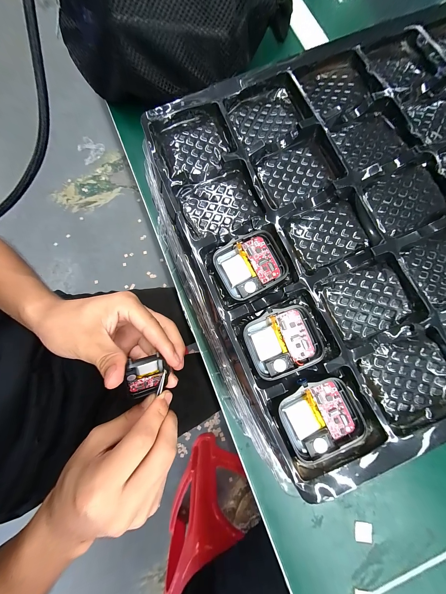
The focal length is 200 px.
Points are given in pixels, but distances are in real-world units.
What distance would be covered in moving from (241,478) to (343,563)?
0.837 m

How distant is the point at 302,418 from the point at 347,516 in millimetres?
174

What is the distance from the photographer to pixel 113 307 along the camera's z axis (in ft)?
0.633

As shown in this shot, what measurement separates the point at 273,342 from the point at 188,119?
0.174 meters

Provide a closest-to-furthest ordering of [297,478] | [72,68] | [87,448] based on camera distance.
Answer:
[297,478]
[87,448]
[72,68]

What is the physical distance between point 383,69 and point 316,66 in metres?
0.053

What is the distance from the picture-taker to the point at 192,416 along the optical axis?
442 millimetres

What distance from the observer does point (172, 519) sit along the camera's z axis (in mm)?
705

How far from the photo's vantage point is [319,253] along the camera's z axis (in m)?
0.135

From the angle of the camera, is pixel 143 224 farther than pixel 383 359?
Yes

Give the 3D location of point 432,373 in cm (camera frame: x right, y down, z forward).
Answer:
(12.3, 4.5, 11.8)

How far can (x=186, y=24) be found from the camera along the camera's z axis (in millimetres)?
217

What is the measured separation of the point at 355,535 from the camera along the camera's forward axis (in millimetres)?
188

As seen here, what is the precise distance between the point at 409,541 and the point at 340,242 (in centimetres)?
28.7

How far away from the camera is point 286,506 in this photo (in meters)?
0.196

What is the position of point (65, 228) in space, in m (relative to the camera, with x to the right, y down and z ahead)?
(-0.771, -0.334, 0.984)

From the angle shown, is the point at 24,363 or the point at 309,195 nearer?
the point at 309,195

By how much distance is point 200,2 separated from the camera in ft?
0.698

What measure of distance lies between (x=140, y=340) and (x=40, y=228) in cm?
113.1

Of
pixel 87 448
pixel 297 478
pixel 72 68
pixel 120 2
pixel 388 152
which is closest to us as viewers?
pixel 297 478

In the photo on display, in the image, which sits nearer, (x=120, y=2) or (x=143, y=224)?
(x=120, y=2)

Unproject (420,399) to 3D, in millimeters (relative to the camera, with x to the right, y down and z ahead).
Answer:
(115, 60, 117)

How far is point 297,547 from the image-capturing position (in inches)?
7.45
